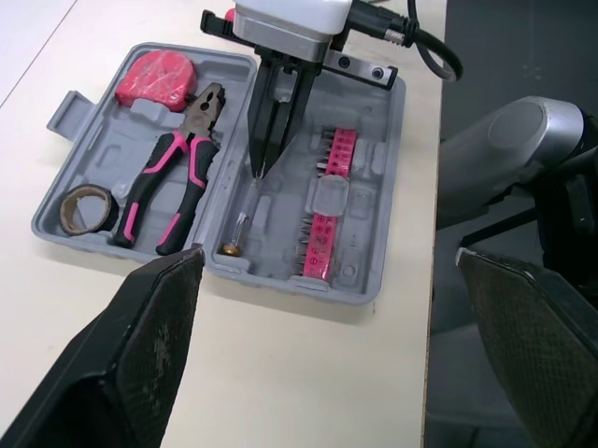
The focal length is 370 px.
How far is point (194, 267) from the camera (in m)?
0.094
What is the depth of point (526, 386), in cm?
7.2
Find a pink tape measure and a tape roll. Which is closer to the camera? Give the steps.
Pink tape measure: pixel (156, 78), depth ~ 31.1 cm
Tape roll: pixel (85, 208), depth ~ 27.1 cm
Compare the depths: 27.1 < 31.1
Closer to the camera: tape roll
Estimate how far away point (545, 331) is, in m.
0.067
